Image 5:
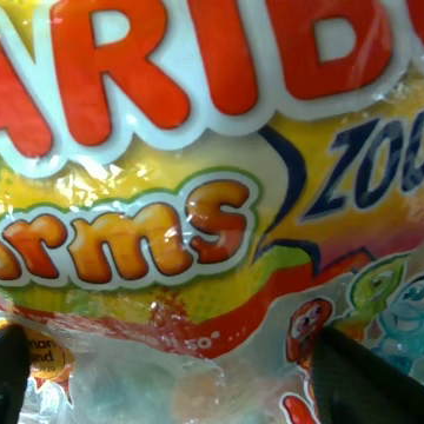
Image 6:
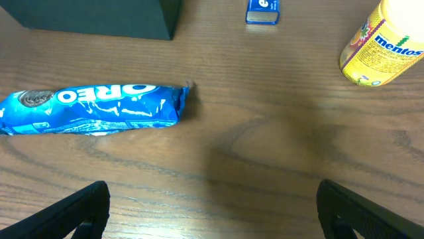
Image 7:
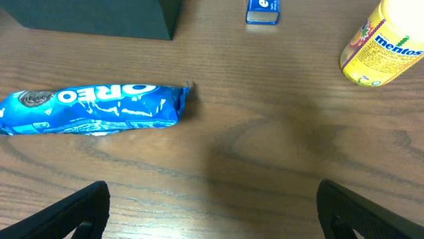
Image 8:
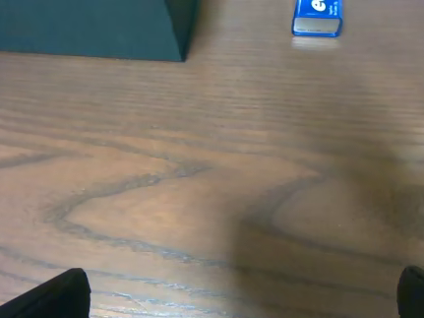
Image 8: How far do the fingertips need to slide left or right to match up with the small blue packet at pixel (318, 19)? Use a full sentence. The off-center distance of the small blue packet at pixel (318, 19) from the gripper centerline is 0.061 m right.
